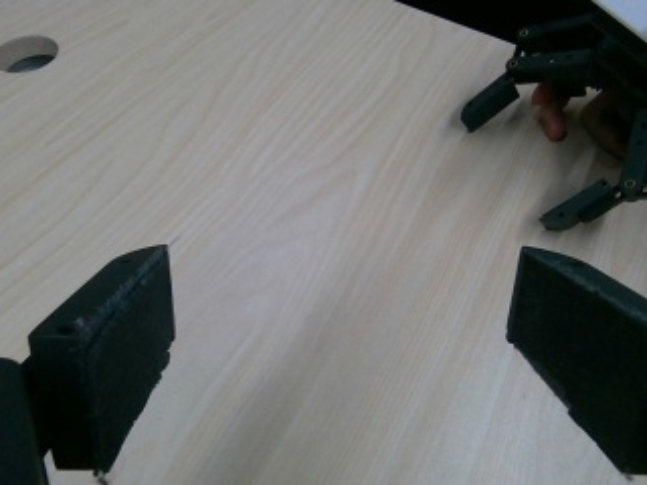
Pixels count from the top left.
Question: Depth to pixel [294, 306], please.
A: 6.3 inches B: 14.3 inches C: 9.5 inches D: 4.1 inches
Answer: C

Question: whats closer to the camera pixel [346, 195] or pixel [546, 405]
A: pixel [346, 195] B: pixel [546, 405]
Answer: B

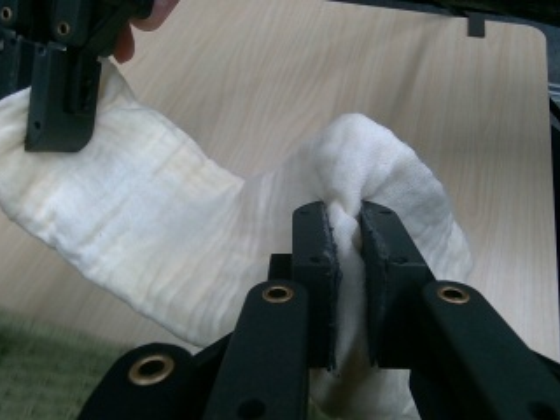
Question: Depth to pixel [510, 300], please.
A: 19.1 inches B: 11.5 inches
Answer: B

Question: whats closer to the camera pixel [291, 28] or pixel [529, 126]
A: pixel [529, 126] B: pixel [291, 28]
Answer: A

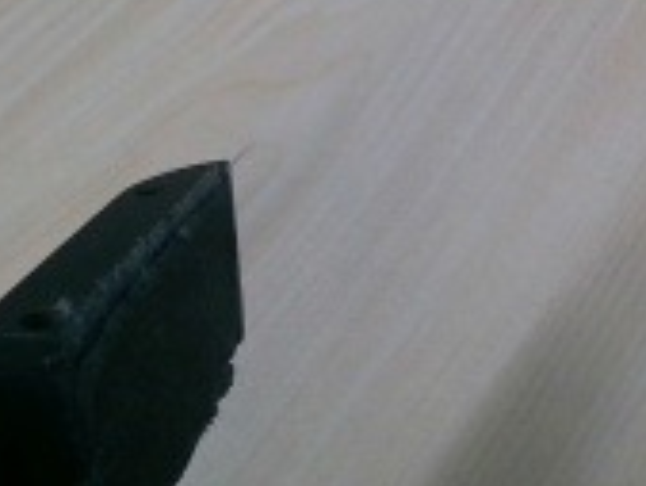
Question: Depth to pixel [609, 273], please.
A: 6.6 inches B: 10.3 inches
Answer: A

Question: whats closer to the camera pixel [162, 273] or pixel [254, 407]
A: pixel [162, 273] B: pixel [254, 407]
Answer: A

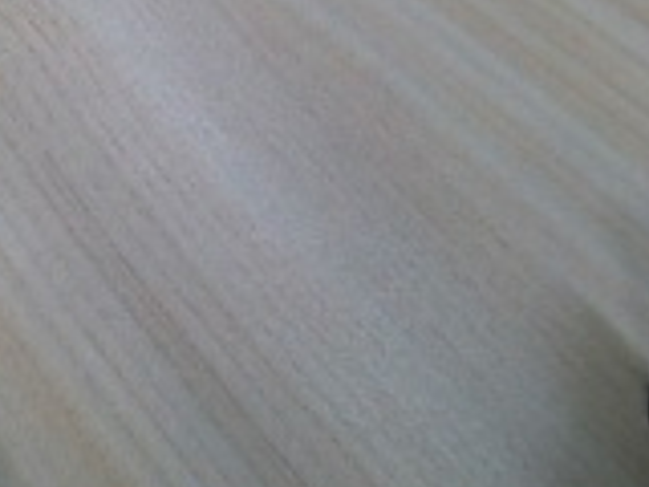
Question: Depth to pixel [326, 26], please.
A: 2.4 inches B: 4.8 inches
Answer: B

